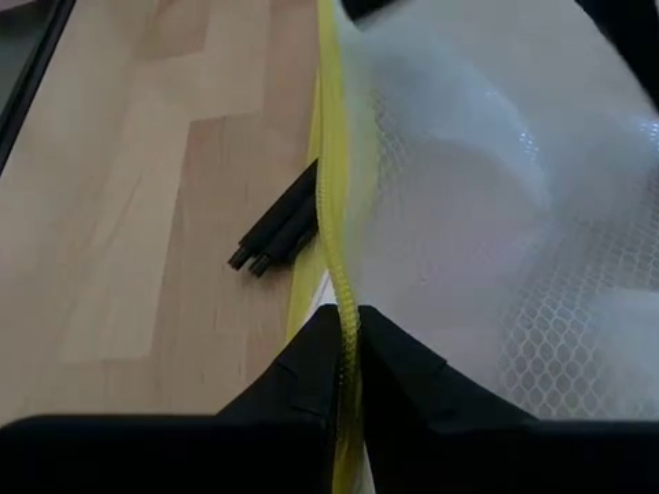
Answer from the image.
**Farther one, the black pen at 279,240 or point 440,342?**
the black pen at 279,240

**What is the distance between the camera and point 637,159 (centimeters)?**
19 centimeters

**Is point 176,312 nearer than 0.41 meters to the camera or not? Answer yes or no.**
yes

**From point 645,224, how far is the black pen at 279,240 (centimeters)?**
15 centimeters

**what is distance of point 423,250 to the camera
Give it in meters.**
0.18 meters

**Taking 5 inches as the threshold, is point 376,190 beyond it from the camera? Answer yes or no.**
yes

